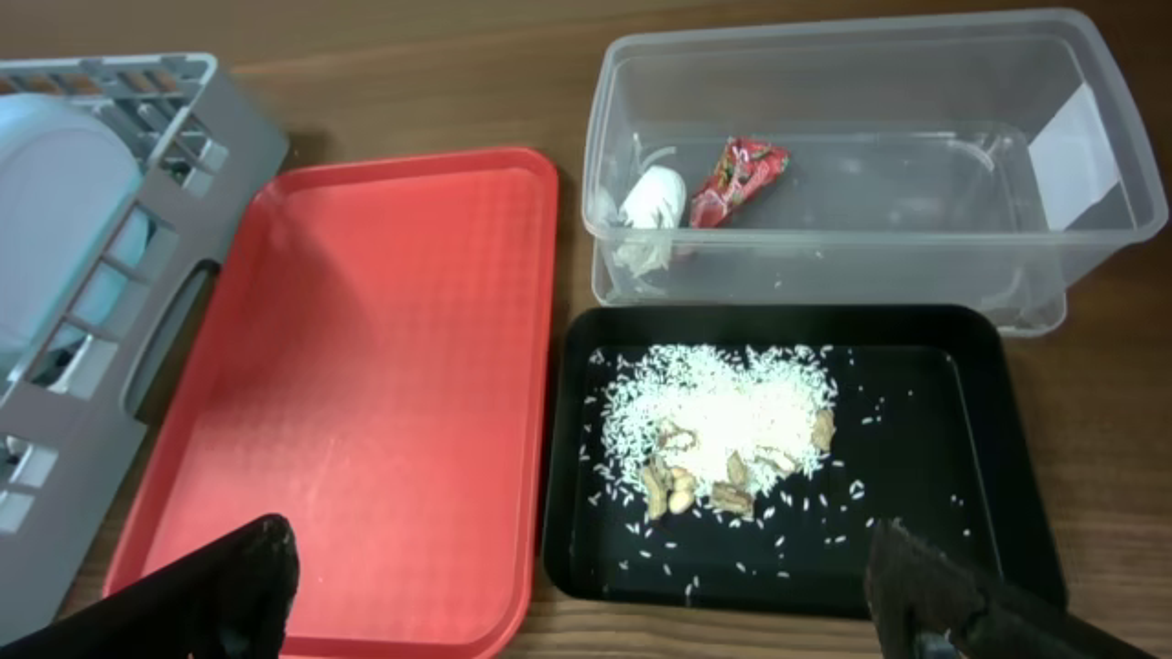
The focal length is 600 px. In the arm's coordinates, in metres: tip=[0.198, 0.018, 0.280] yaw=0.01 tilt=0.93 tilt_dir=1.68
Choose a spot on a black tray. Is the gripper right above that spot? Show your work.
Black tray: at (938, 458)
Where the gripper would land: (649, 620)
Gap right in the image ~ 0.182 m
Gap up in the image ~ 0.089 m
Image right, in the arm's axes = (cos(yaw), sin(yaw)) = (cos(0.01), sin(0.01)) = (1.000, 0.010)
Image up, in the arm's axes = (-sin(yaw), cos(yaw)) = (-0.010, 1.000)
Move = gap right * image right + gap up * image up = 0.182 * (1.000, 0.010) + 0.089 * (-0.010, 1.000) = (0.181, 0.091) m
Target = tip + move = (0.198, 0.018) + (0.181, 0.091) = (0.379, 0.109) m
Length of the move = sqrt(0.181**2 + 0.091**2) = 0.203 m
Lined up (within 0.02 m)? 0.203 >= 0.02, so no
